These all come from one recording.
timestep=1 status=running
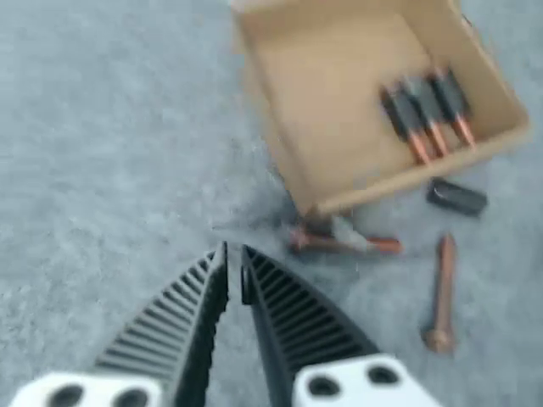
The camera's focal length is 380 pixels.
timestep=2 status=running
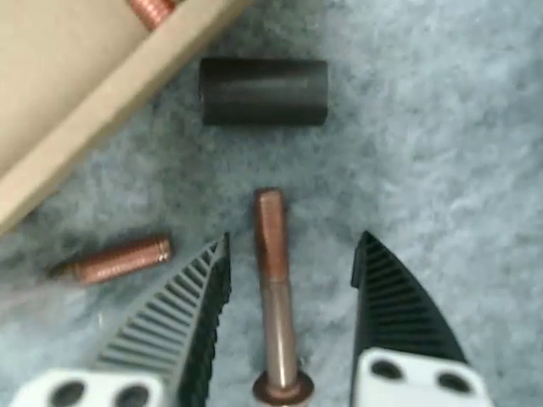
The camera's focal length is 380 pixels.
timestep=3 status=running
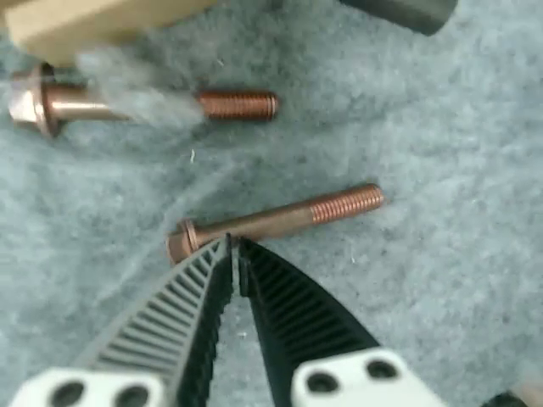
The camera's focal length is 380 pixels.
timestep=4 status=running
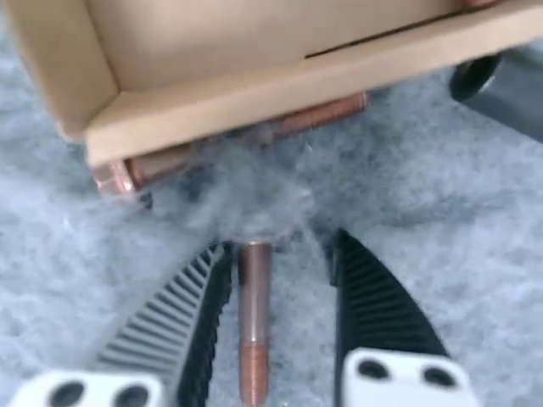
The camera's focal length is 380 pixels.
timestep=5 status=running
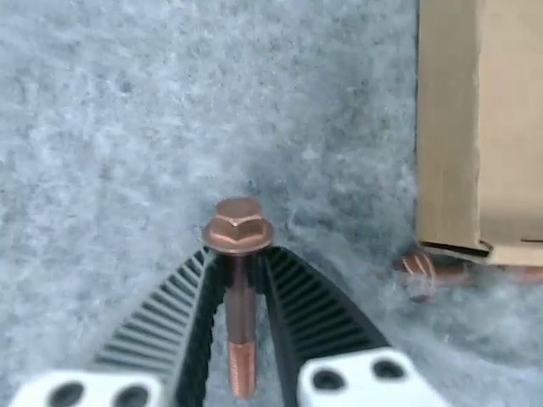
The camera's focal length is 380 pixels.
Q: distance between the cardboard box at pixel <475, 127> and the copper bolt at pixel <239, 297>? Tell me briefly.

Somewhere around 9.4 centimeters.

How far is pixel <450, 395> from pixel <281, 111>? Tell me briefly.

approx 13.1 centimeters

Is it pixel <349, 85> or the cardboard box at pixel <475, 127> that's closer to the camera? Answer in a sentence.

It's the cardboard box at pixel <475, 127>.

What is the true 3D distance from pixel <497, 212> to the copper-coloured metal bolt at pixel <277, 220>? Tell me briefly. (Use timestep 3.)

Estimated: 8.4 centimeters.

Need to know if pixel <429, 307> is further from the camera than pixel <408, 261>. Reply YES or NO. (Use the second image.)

NO

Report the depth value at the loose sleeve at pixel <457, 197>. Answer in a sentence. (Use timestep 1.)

It's 25.0 centimeters away.

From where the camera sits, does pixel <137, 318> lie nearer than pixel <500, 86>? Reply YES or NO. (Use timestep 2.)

YES

